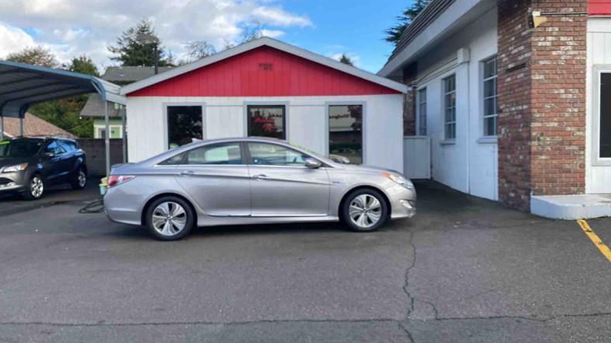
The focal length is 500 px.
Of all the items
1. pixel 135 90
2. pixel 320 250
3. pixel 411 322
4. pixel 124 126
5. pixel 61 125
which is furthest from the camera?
pixel 61 125

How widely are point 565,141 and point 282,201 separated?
16.0 feet

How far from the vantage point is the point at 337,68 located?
11348mm

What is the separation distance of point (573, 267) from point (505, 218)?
2854 mm

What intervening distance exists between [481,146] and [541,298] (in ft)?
21.6

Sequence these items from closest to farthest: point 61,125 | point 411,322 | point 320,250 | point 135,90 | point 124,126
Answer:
point 411,322
point 320,250
point 135,90
point 124,126
point 61,125

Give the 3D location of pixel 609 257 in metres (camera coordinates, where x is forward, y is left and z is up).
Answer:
(5.69, -3.45, -0.97)

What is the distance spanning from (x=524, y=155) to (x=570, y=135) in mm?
778

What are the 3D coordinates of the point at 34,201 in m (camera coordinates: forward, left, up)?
(12.20, 6.63, -0.72)

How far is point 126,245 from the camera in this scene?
22.6ft

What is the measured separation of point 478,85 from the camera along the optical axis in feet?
35.3

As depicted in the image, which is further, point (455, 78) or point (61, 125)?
point (61, 125)

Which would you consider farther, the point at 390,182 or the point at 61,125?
the point at 61,125

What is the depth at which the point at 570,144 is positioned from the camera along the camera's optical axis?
8.32 metres

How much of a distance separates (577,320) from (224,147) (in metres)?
5.01

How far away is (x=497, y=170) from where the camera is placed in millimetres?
9767

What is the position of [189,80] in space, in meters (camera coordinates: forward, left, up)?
(11.41, 2.65, 2.08)

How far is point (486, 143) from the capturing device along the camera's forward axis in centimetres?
1030

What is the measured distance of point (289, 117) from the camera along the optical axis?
11559 millimetres

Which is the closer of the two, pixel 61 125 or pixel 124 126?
pixel 124 126

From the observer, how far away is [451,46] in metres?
12.4

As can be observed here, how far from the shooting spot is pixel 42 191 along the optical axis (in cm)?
1259

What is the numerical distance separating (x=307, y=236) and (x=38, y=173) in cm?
855
